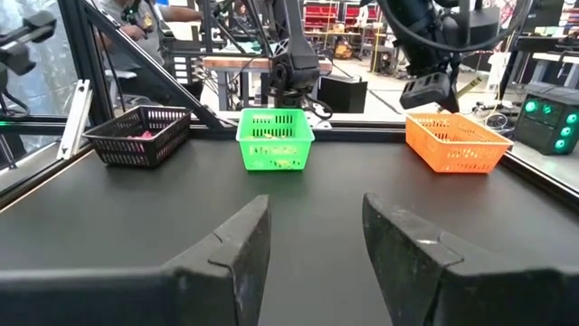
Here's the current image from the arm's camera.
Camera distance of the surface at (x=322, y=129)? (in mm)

573 mm.

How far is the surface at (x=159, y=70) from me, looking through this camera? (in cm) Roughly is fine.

52 cm.

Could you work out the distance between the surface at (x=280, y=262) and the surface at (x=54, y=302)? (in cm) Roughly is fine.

26 cm.

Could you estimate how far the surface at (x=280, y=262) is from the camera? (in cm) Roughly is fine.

28 cm.

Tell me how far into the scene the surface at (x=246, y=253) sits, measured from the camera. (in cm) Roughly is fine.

7 cm.

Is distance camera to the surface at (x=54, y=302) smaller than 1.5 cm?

No.

